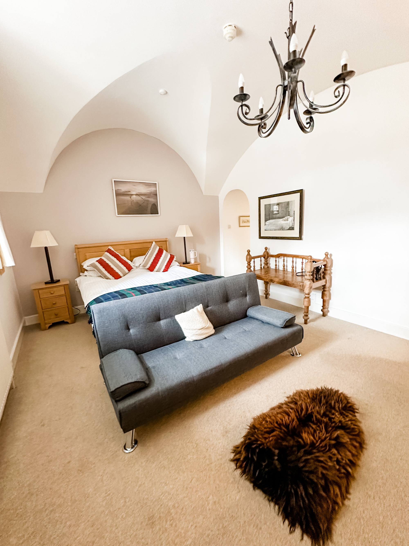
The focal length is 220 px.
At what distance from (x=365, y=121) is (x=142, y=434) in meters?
3.79

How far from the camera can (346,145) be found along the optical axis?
2760mm

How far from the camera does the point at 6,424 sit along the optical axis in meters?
1.65

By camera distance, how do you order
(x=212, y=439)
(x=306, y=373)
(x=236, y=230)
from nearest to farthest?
(x=212, y=439)
(x=306, y=373)
(x=236, y=230)

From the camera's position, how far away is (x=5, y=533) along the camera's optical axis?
3.41 feet

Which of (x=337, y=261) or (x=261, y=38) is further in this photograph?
(x=337, y=261)

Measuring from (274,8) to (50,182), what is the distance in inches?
134

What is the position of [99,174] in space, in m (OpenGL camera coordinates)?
(-1.77, 1.65, -3.73)

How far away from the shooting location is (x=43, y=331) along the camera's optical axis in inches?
125

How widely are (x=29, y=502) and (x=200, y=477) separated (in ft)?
2.94

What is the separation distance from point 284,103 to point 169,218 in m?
3.31

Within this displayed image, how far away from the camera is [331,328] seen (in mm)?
2859

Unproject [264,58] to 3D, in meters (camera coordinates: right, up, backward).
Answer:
(0.62, 2.21, -2.29)

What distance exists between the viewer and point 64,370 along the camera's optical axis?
228cm

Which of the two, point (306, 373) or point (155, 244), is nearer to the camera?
point (306, 373)

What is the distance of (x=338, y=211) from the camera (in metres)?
2.96

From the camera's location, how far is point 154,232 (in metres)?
4.36

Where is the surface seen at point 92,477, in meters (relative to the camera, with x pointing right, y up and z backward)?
(-0.64, -1.16, -1.26)

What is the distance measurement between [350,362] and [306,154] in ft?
9.09

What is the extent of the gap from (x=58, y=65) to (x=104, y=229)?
2.18 m

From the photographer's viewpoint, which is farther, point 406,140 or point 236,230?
point 236,230

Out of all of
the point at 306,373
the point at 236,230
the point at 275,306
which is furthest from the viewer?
the point at 236,230

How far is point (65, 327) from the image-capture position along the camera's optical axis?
3.29 meters
